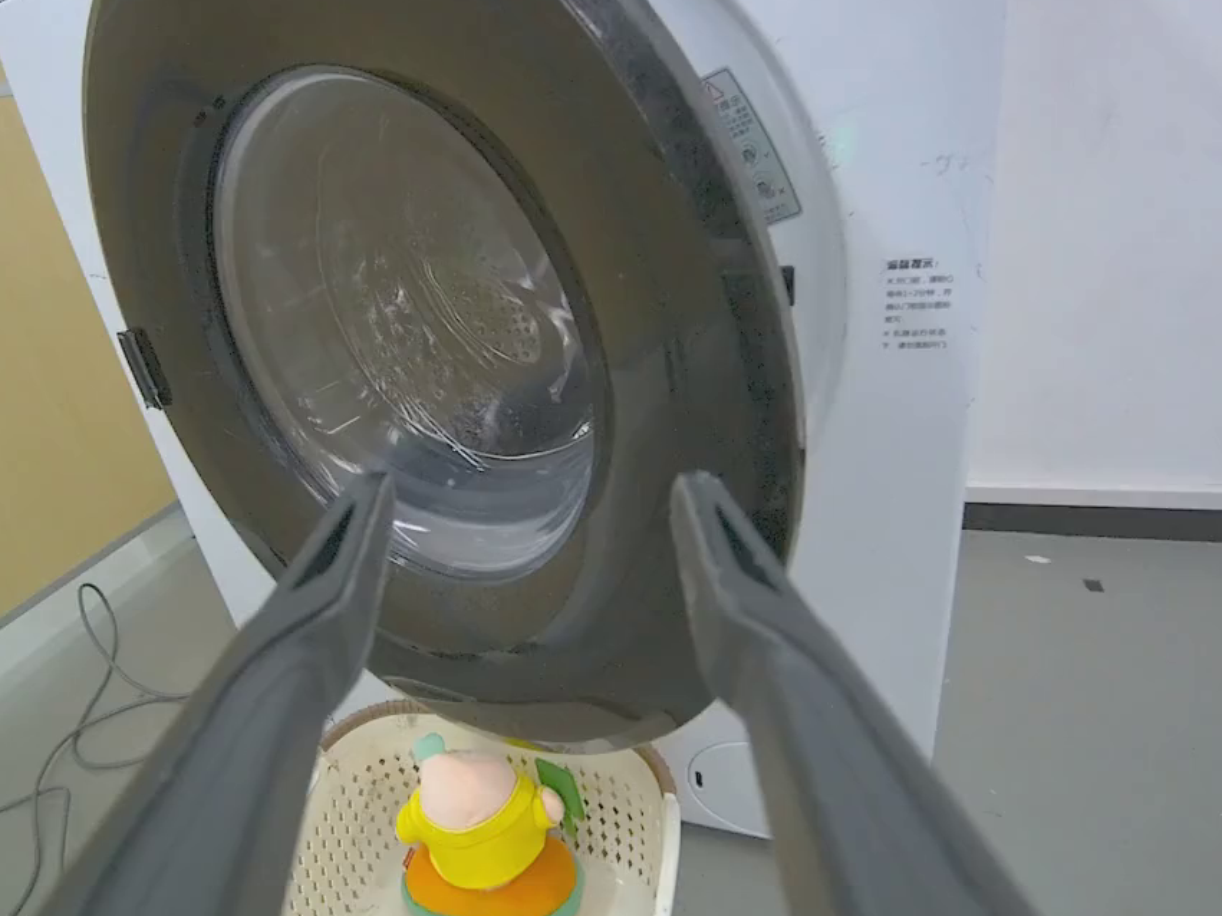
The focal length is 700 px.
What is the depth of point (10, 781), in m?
0.833
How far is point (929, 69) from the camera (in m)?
0.298
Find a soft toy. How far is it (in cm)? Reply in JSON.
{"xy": [494, 875], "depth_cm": 52.8}
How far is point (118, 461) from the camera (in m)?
1.171
